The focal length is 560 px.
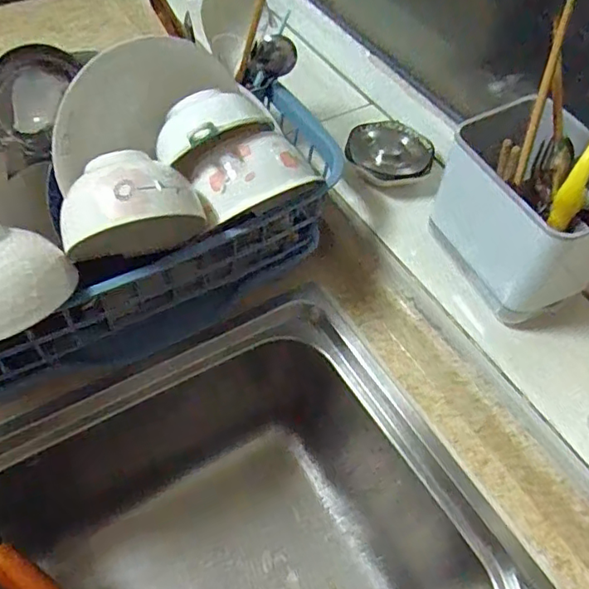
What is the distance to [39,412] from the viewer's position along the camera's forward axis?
511 millimetres

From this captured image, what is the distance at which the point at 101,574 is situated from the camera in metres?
0.62

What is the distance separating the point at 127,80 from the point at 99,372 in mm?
262

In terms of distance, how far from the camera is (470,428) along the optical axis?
535 mm

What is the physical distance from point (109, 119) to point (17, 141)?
3.20 inches

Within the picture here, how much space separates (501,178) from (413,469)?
0.905ft

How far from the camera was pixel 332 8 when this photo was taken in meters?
0.85

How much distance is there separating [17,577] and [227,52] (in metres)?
0.53

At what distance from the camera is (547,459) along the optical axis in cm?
47.4

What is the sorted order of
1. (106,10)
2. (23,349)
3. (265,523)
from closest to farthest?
(23,349) < (265,523) < (106,10)

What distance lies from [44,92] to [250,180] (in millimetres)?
184

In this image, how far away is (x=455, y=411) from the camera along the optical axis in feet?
1.78

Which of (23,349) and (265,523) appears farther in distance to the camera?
(265,523)

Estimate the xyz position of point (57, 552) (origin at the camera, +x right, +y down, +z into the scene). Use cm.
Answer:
(-25.9, 28.2, 61.4)

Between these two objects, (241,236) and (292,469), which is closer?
(241,236)

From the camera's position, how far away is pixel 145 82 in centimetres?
45.0

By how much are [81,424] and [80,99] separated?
0.940 feet

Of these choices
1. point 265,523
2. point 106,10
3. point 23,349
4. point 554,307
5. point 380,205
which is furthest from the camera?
point 106,10

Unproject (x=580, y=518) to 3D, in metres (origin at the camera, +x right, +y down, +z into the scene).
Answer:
(0.231, 0.181, 0.455)

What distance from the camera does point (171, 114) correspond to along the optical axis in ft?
1.55

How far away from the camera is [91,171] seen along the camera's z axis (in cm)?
42.0

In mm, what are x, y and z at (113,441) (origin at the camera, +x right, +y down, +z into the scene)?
(-177, 144, 548)

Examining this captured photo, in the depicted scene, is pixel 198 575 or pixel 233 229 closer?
pixel 233 229
